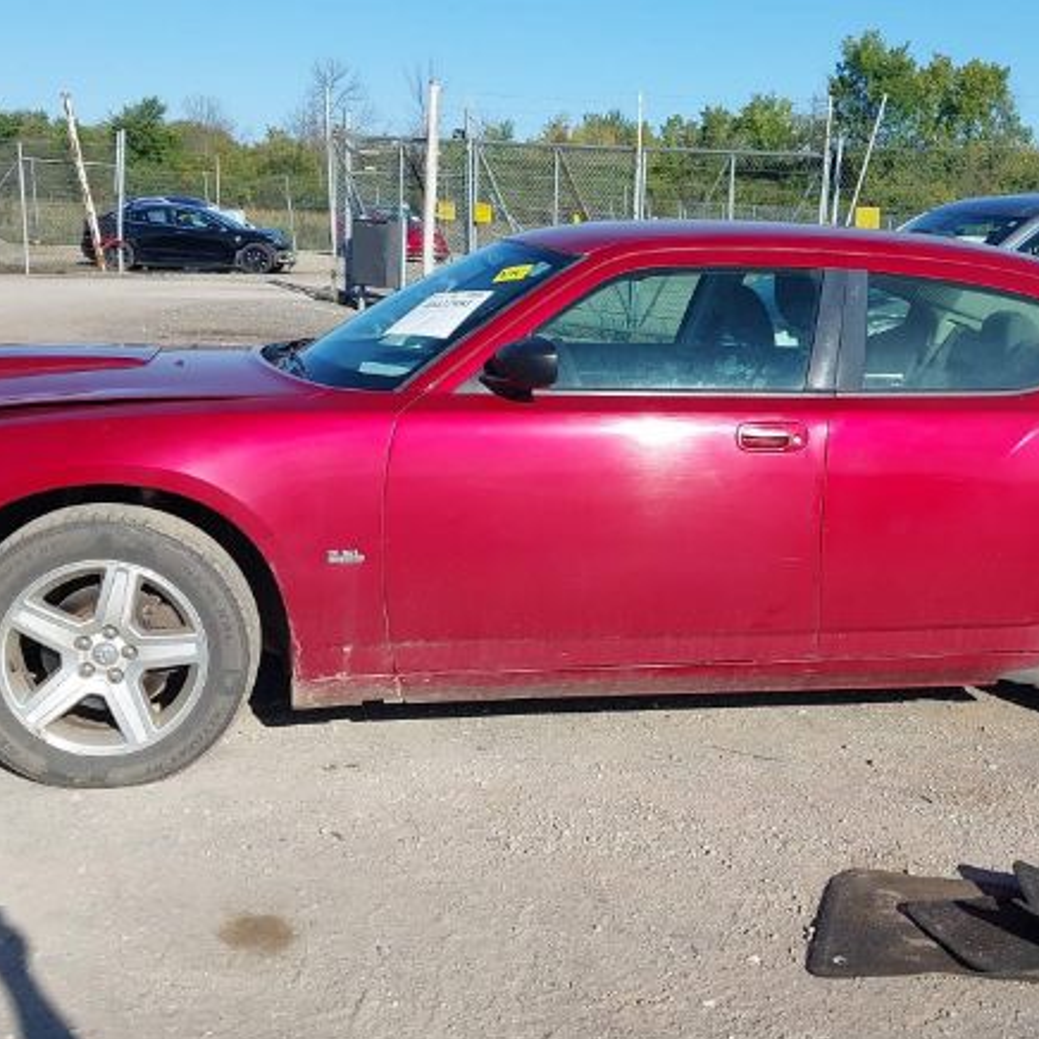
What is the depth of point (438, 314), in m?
4.629
